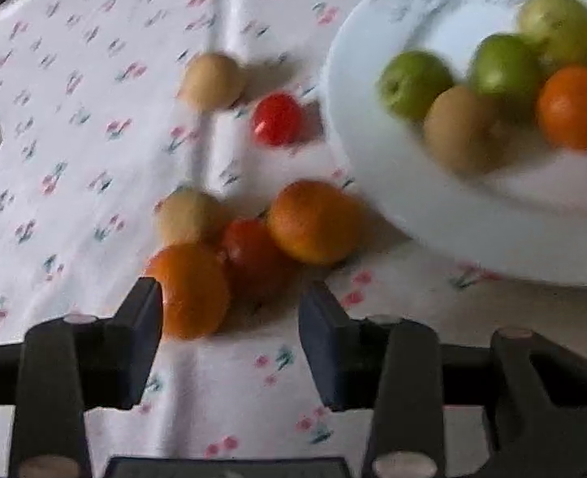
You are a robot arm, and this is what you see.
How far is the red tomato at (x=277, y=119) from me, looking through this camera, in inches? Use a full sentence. The red tomato at (x=277, y=119) sits 9.5 in from the camera.
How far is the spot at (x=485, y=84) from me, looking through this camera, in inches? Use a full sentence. The spot at (x=485, y=84) sits 8.0 in from the camera.
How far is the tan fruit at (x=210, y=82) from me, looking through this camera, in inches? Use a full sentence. The tan fruit at (x=210, y=82) sits 10.2 in from the camera.
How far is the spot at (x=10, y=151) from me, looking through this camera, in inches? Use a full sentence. The spot at (x=10, y=151) sits 12.0 in from the camera.
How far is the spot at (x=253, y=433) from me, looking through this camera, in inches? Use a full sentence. The spot at (x=253, y=433) sits 7.1 in from the camera.
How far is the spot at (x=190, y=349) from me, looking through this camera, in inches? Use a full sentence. The spot at (x=190, y=349) sits 8.1 in from the camera.
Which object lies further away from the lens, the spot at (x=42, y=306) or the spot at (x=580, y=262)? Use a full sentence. Seen from the camera, of the spot at (x=42, y=306) and the spot at (x=580, y=262) the further one is the spot at (x=42, y=306).
